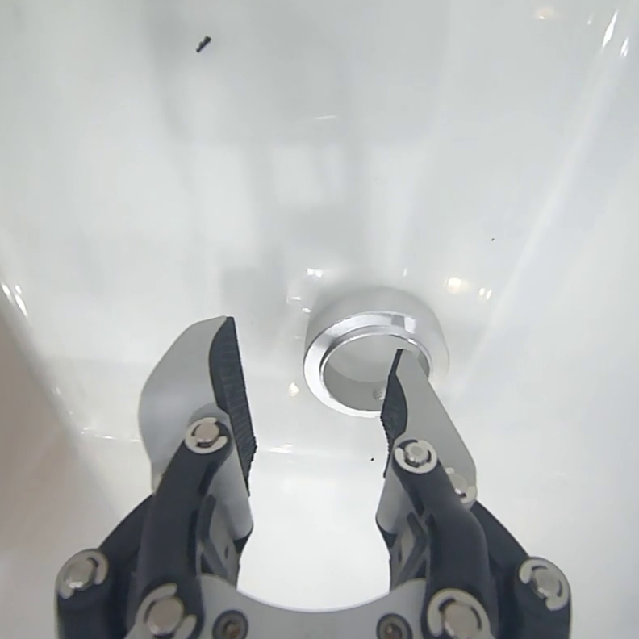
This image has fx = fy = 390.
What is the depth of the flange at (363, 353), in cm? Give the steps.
Physical span ≈ 5.0 cm
Opposite edges: (308, 384), (433, 314)
Span in pixels = √((433 − 308)² + (384 − 314)²) = 143 px
Depth = focal length × physical span ÷ span in pixels = 390 × 5.0 ÷ 143 = 13.6 cm
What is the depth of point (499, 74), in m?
0.089
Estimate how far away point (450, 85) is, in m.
0.091
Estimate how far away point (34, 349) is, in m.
0.153
